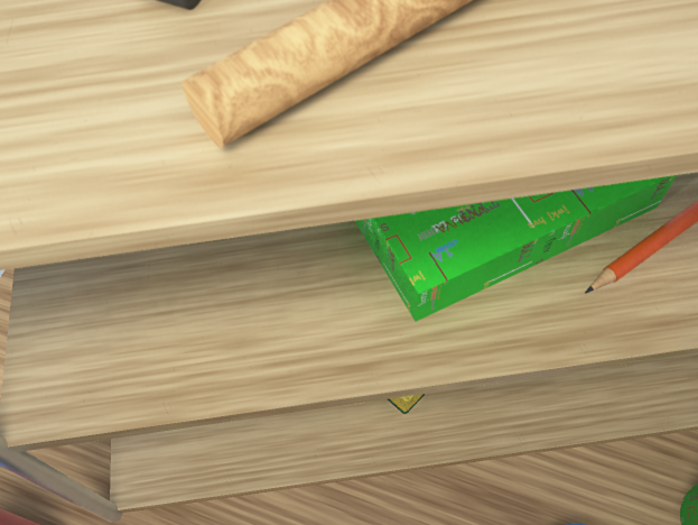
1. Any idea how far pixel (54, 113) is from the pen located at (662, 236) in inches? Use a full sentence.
The segment joining pixel (54, 113) and the pen located at (662, 236) has a length of 13.7 inches.
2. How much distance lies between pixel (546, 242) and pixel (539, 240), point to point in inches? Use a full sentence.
Between pixel (546, 242) and pixel (539, 240), the distance is 0.4 inches.
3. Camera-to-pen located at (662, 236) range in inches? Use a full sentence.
From the lens, the pen located at (662, 236) is about 17.0 inches away.
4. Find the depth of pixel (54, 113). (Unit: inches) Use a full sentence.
The z-distance from the camera to pixel (54, 113) is 9.9 inches.
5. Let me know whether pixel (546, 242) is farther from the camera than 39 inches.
No
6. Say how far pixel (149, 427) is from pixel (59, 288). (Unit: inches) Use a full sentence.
From pixel (149, 427) to pixel (59, 288) it is 4.4 inches.
